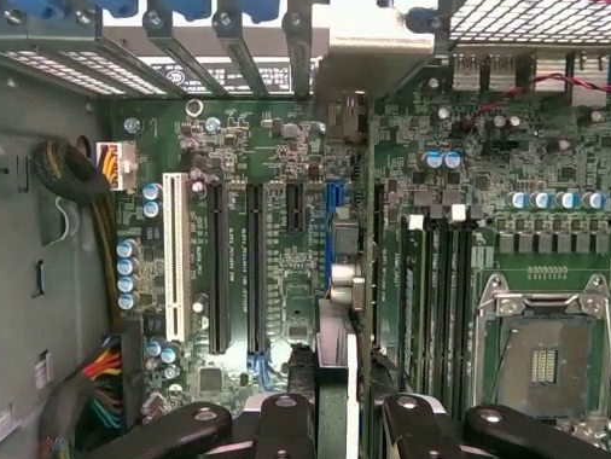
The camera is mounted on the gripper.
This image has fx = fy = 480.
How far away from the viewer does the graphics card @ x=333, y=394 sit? The graphics card @ x=333, y=394 sits 12.8cm from the camera.
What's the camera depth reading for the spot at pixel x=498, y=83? The range from the camera to the spot at pixel x=498, y=83 is 22.8cm.
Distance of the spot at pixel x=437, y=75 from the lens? Seen from the camera, the spot at pixel x=437, y=75 lies at a depth of 23.7cm.
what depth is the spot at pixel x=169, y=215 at The estimated depth of the spot at pixel x=169, y=215 from the camera is 23.9cm.
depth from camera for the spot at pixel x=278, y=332 The spot at pixel x=278, y=332 sits 25.7cm from the camera.
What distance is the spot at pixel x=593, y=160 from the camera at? The range from the camera to the spot at pixel x=593, y=160 is 24.7cm.
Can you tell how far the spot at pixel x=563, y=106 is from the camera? From where the picture was taken, the spot at pixel x=563, y=106 is about 22.4cm away.
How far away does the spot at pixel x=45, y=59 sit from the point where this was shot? In camera coordinates, the spot at pixel x=45, y=59 has a depth of 15.8cm.
